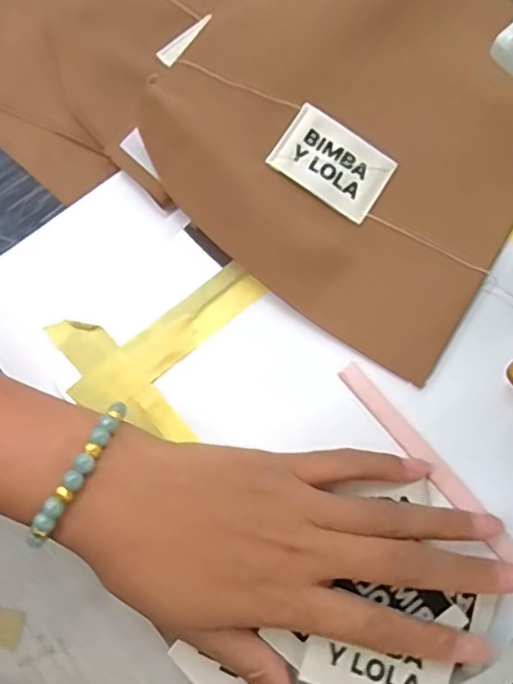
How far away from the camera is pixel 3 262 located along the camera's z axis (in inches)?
12.26

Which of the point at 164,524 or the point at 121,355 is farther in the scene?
the point at 121,355

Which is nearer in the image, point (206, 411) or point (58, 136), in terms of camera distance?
point (206, 411)

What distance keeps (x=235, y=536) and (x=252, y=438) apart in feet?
0.202

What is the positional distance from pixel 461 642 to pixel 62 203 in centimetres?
28.1

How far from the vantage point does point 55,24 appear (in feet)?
1.111

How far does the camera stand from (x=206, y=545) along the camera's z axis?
236 mm

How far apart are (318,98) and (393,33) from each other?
0.059 meters

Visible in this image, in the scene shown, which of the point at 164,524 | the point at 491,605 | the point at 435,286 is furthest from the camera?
the point at 435,286

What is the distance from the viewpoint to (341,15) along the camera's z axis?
0.338 metres

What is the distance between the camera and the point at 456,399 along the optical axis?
29.5 cm

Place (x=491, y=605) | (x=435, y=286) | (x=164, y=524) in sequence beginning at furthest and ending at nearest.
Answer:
(x=435, y=286)
(x=491, y=605)
(x=164, y=524)

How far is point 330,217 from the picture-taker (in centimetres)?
31.8

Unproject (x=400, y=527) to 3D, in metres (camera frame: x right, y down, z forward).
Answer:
(0.060, 0.078, 0.250)

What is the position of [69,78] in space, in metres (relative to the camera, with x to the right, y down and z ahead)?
(-0.102, -0.143, 0.332)

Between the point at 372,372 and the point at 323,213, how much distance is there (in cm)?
8.6

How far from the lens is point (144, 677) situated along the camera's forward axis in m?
0.275

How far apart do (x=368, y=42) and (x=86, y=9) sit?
0.512 feet

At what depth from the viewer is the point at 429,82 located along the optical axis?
1.112 feet

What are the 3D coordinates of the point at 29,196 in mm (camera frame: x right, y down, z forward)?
(-122, -78, 321)

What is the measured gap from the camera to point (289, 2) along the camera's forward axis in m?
0.333

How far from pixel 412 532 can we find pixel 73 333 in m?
0.184
